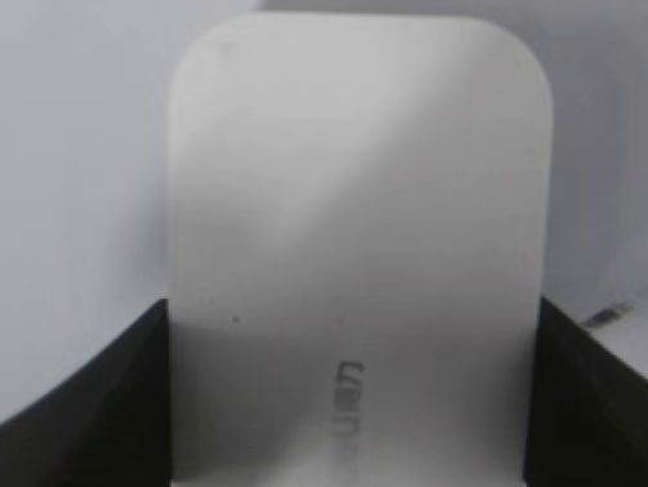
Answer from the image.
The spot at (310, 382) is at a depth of 103 mm.
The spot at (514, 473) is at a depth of 105 mm.
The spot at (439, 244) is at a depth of 98 mm.
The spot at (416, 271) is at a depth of 99 mm.
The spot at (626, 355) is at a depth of 136 mm.
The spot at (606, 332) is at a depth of 136 mm.
